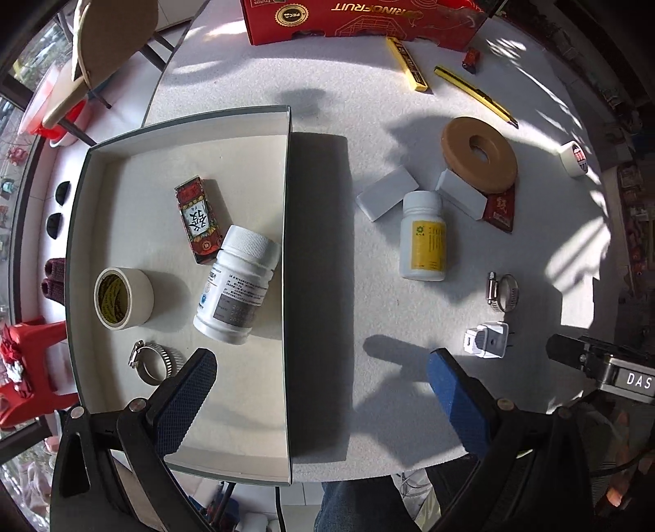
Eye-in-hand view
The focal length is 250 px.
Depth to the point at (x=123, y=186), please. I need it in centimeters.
~16.7 cm.
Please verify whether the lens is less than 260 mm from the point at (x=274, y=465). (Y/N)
Y.
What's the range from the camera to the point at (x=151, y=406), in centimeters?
~6.1 cm.
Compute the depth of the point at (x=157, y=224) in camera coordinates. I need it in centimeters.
~16.9 cm.
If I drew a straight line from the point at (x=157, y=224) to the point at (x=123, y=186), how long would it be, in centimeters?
~6.5 cm.
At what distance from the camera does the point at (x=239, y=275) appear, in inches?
~5.4 in.
